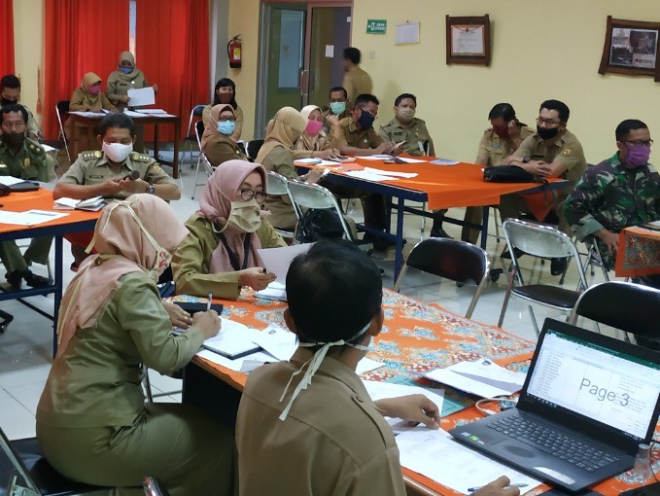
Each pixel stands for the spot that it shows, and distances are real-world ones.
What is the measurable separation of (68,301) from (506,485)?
1329 millimetres

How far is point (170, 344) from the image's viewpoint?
2.34 m

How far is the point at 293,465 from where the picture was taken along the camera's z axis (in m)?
1.55

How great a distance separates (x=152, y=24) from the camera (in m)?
10.5

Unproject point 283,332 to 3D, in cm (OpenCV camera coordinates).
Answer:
(-15, 26, 269)

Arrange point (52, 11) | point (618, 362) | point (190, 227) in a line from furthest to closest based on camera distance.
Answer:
point (52, 11) > point (190, 227) > point (618, 362)

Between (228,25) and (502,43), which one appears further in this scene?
(228,25)

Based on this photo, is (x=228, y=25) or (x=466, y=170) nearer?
(x=466, y=170)

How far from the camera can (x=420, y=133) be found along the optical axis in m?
7.82

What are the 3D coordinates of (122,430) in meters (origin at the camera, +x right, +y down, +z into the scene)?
(-0.56, 0.49, 2.32)

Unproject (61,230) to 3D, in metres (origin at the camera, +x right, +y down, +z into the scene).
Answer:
(-1.33, -0.09, 4.10)

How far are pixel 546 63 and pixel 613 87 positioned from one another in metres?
0.67

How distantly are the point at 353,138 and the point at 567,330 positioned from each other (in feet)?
19.2

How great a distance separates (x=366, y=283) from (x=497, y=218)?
535cm

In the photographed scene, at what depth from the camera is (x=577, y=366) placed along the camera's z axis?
7.04 ft

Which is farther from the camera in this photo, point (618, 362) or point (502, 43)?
point (502, 43)

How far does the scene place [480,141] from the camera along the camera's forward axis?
24.9 ft

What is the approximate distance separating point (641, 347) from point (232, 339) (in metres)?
1.15

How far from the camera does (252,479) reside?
162cm

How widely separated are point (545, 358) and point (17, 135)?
4.08 m

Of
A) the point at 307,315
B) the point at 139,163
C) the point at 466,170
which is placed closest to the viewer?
the point at 307,315

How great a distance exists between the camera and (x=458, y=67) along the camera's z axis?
8.39m

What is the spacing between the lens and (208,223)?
10.7 ft
